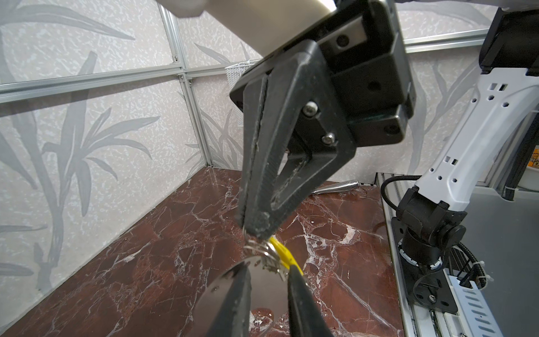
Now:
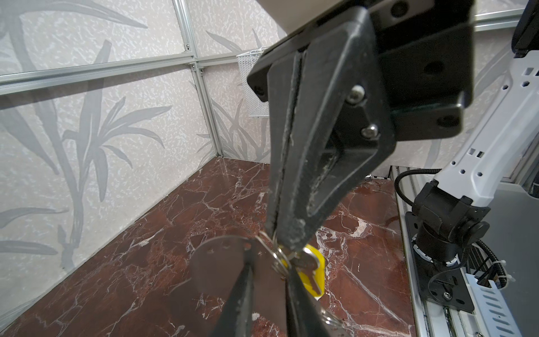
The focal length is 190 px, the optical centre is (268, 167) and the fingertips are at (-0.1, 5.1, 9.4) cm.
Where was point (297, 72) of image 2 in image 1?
[264, 91]
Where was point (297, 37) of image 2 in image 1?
[267, 61]
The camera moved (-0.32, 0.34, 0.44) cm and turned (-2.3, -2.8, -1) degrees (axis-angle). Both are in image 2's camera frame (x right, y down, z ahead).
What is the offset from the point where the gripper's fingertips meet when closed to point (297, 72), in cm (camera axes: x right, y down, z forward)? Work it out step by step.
Same point in image 1: (264, 91)
Lens distortion: small, but non-square pixels can throw off triangulation
Estimated depth ≈ 8.7 cm
Right of the camera ≈ 1.3 cm
Down from the camera ≈ -4.1 cm
From the fingertips = (right, down, depth) - fingertips = (1.3, -4.1, 8.7) - (-0.1, 5.1, 9.4) = (1.4, -9.2, -0.7) cm
Between the fingers? no
